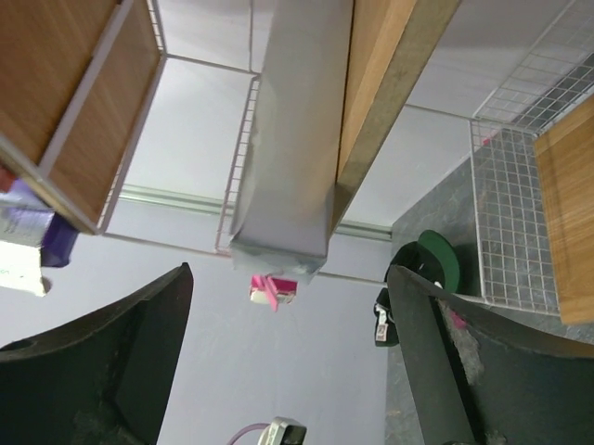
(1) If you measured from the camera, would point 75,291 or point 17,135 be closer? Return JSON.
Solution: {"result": "point 17,135"}
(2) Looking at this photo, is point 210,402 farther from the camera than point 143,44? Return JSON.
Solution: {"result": true}
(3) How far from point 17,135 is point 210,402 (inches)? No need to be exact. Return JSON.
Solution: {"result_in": 27}
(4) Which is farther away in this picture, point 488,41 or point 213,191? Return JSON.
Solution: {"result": "point 213,191"}
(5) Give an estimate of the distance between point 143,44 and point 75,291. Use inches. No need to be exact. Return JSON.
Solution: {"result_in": 25}
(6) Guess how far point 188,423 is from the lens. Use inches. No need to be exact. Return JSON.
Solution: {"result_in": 28}
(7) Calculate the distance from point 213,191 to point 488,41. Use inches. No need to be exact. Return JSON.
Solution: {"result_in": 23}
